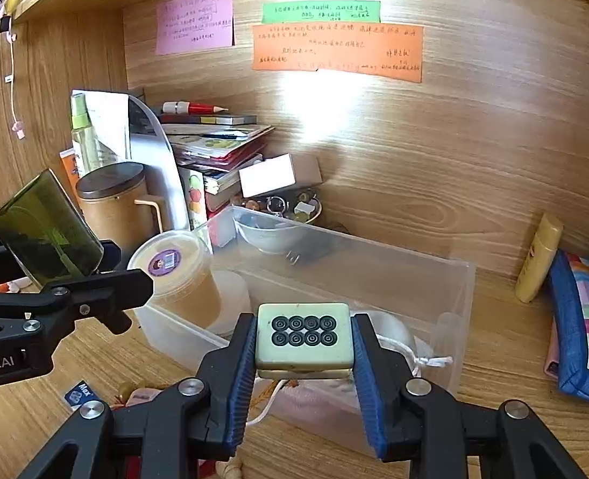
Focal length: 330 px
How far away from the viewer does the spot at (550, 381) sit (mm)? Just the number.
222
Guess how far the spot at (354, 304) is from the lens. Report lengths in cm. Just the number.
33.1
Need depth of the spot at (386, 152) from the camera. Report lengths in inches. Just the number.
14.4
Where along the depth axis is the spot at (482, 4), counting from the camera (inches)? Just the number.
9.1
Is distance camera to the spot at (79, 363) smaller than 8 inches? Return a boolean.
False
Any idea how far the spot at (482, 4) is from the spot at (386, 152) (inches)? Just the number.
8.2
